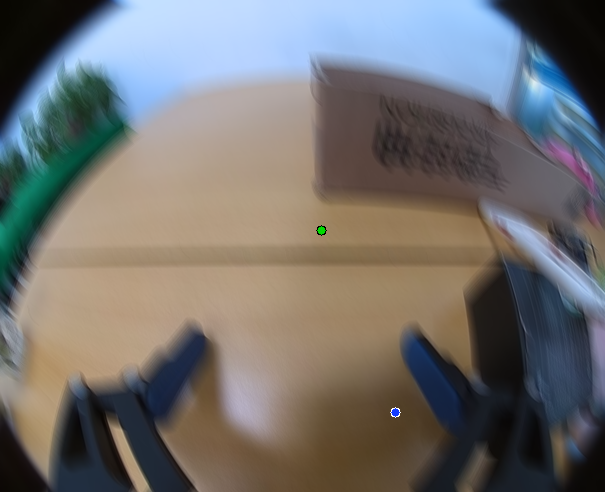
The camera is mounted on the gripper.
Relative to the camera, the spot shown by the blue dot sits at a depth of 92 mm.
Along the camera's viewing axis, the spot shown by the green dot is 162 mm out.
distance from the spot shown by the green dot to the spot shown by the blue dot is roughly 124 mm
